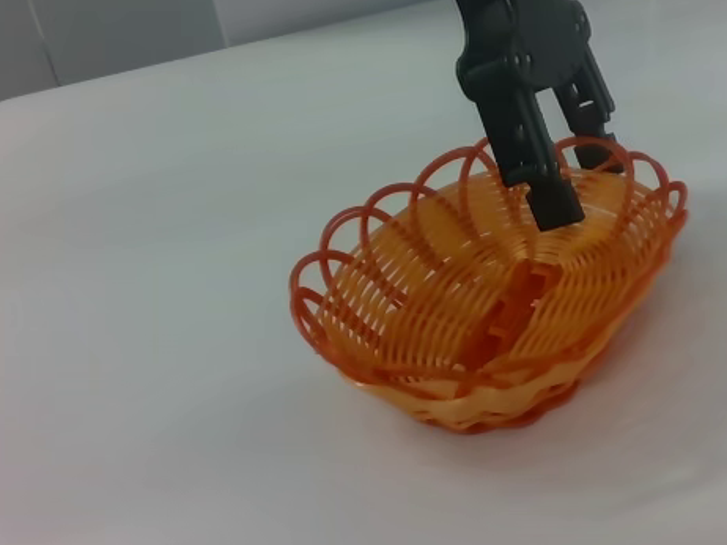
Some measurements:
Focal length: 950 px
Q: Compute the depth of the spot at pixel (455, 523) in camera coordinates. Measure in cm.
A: 28.2 cm.
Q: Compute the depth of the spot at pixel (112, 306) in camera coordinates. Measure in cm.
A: 43.6 cm.
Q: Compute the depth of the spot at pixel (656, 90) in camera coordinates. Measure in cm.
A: 54.9 cm.
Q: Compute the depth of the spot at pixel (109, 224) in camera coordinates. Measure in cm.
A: 51.7 cm.
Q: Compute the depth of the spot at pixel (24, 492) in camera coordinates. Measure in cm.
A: 33.3 cm.
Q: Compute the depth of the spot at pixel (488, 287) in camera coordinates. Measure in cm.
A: 35.8 cm.
